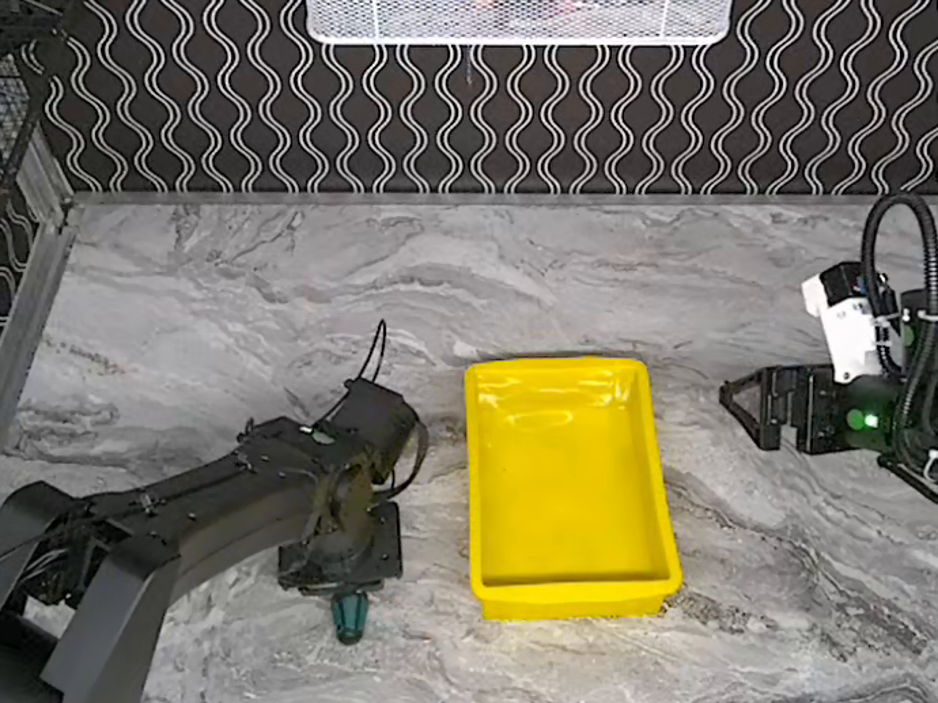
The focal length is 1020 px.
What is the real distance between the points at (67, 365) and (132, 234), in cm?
19.4
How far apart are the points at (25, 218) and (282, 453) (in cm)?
74.4
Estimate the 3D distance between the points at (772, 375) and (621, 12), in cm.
36.1
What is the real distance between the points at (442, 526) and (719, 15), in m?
0.538
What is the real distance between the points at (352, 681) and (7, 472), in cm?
41.1
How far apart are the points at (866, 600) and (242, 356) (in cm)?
65.9
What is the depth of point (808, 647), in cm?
89.1
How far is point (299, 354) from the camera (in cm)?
109.3
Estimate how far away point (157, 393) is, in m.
1.053
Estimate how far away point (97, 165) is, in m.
1.224
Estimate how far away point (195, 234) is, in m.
1.195
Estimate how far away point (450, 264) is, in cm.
116.9
